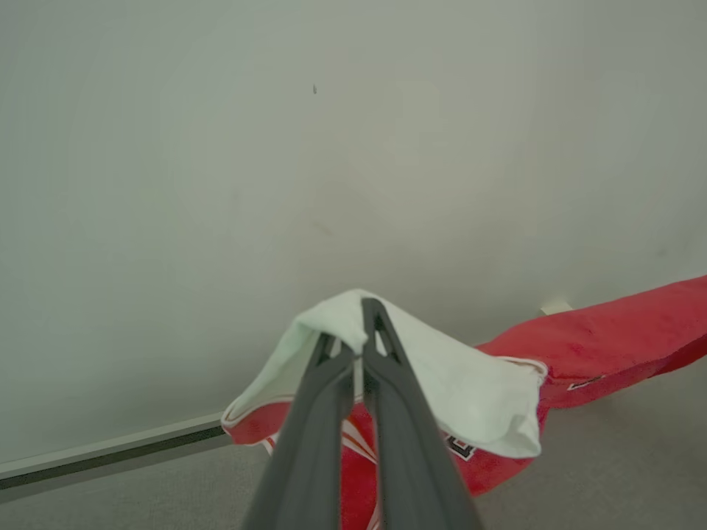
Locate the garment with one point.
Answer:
(465, 382)

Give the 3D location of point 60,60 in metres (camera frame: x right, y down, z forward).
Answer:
(-0.221, -0.154, 0.255)

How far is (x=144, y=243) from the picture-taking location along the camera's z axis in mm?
369

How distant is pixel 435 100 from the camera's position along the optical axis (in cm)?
38.9

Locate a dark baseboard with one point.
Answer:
(64,467)

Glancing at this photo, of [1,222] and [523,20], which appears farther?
[523,20]

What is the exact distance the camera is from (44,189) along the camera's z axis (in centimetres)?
30.4

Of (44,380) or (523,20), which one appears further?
(44,380)

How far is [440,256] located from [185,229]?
356 mm

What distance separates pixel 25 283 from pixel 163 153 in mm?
203

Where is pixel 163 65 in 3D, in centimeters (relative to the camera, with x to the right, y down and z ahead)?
(-15.4, -16.2, 28.1)

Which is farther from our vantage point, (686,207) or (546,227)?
(686,207)

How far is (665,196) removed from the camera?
681 mm

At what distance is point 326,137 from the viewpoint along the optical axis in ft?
1.210

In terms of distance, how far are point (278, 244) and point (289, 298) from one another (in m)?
0.093

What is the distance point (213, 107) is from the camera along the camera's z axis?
0.313 m

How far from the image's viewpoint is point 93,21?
24.8 centimetres

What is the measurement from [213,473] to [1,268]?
0.929ft

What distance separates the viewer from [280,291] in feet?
1.571
